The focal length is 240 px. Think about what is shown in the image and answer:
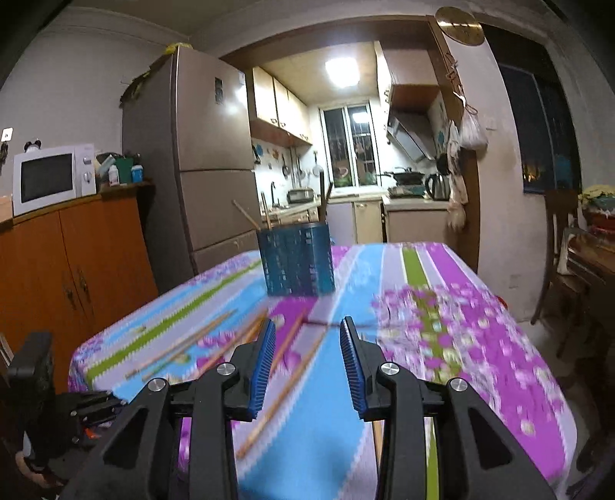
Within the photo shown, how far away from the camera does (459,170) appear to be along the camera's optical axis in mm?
1136

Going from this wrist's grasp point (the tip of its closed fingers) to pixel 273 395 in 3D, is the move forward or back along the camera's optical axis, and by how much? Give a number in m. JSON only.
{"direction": "forward", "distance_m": 0.094}

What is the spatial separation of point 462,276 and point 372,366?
464 millimetres

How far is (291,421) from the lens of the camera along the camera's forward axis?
0.187 meters

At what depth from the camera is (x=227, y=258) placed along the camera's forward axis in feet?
3.646

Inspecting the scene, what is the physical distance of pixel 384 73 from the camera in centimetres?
139.6

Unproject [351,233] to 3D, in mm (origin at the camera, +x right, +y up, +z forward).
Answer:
(599, 384, 3093)

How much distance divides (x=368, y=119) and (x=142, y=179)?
3280mm

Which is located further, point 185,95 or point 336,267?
point 185,95

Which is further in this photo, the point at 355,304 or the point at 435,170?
the point at 435,170

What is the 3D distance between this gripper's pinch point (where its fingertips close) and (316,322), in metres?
0.243

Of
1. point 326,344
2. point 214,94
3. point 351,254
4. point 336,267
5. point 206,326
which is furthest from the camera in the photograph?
point 214,94

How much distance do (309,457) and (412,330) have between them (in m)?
0.217

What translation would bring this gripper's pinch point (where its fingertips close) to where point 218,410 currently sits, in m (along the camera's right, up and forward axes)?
(-0.027, -0.007, -0.072)

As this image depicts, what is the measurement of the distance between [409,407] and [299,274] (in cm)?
40.0

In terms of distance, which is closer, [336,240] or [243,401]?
[243,401]

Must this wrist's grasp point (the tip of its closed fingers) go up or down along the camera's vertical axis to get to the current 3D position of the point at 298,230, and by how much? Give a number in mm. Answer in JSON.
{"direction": "up", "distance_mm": 94}

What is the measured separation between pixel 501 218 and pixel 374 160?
8.327 ft

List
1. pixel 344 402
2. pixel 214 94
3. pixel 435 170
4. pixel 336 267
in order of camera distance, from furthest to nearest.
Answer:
pixel 435 170
pixel 214 94
pixel 336 267
pixel 344 402

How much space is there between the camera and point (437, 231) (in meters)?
1.451

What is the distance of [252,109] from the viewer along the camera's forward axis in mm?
1746

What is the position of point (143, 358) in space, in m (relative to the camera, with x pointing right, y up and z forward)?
(-0.260, -0.154, 0.291)

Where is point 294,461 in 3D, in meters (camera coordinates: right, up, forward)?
(-0.010, -0.162, 0.142)

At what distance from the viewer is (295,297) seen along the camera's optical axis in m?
0.468

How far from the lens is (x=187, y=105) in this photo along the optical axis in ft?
2.592

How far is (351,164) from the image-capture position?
3.344 metres

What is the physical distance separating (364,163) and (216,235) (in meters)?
2.935
